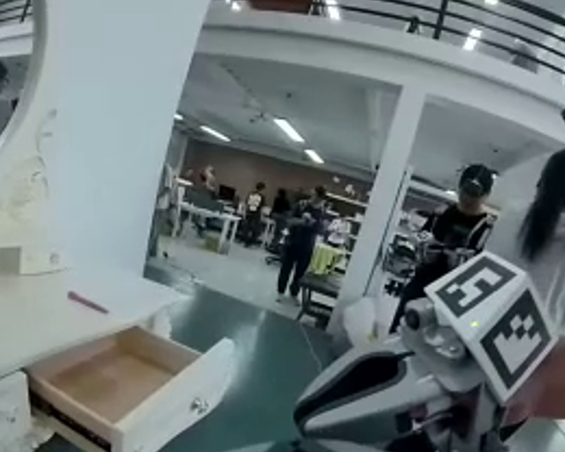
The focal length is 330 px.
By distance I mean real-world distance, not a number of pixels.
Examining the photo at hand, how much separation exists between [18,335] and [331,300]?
329.2cm

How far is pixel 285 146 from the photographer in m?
5.302

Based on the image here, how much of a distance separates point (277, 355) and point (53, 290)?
1.997 meters

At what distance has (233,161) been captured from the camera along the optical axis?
5510 millimetres

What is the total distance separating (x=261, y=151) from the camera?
5.381 meters

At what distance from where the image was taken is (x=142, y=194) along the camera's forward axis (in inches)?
51.71

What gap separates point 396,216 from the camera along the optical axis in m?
3.144

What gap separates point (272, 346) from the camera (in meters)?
2.569

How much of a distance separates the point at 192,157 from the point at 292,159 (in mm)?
1700

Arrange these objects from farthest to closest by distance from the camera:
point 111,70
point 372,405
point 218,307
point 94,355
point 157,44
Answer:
point 218,307 > point 157,44 > point 111,70 > point 94,355 > point 372,405

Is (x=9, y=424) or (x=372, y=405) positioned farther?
(x=9, y=424)

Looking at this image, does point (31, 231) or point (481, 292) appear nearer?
point (481, 292)

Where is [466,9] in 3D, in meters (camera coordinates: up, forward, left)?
(2.357, 3.015, -1.890)

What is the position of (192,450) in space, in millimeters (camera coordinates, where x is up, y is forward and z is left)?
(-971, 1190, 404)

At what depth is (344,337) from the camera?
8.775 ft

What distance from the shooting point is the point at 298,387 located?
2007mm

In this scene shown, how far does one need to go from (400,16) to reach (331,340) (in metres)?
3.456

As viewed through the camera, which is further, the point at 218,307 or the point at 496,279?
the point at 218,307

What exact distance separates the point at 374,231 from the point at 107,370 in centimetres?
275.9

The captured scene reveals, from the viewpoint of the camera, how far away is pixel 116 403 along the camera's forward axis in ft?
1.846

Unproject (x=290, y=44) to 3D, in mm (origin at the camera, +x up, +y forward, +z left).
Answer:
(1880, 3285, -76)

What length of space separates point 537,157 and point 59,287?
179.94 inches

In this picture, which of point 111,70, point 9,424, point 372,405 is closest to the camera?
point 372,405
